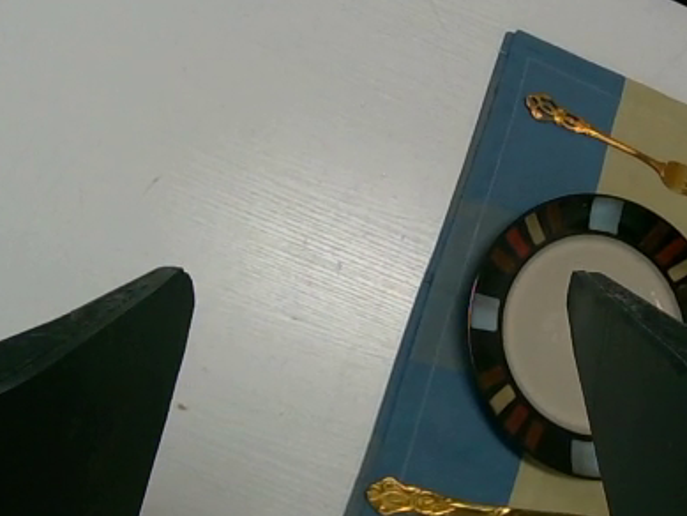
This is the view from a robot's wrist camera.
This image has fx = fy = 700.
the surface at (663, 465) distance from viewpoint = 0.09 m.
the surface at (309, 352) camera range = 0.53 m.
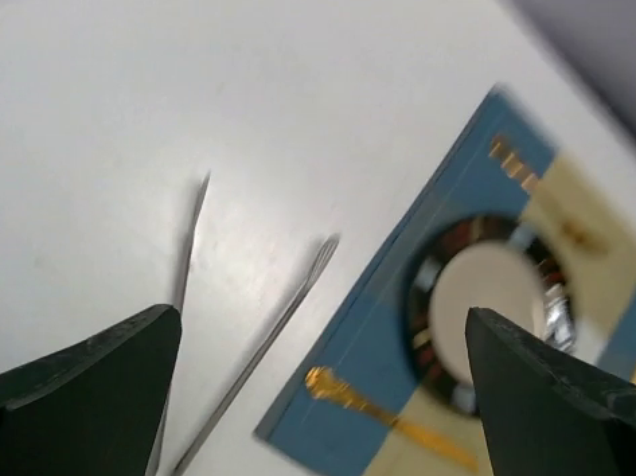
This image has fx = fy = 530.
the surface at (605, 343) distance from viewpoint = 0.64 m.
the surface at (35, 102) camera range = 0.45 m.
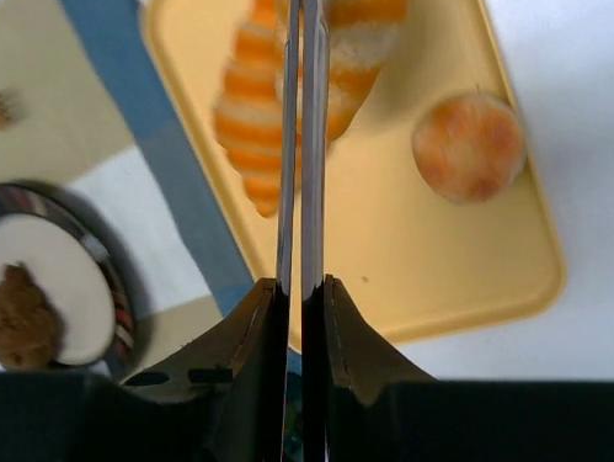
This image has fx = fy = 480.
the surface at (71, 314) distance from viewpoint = 0.47 m.
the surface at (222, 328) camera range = 0.10 m.
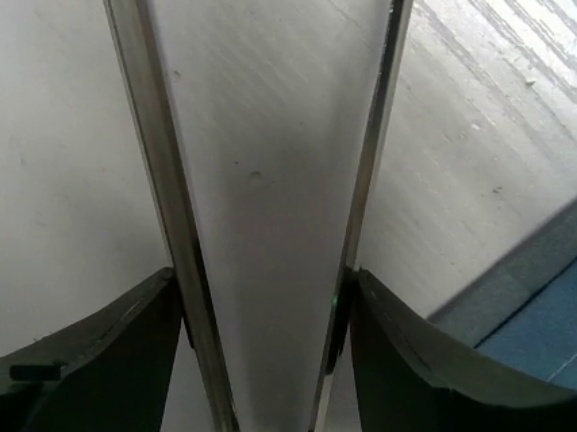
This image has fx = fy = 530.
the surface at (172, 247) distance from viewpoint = 0.15 m.
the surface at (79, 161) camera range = 0.15 m.
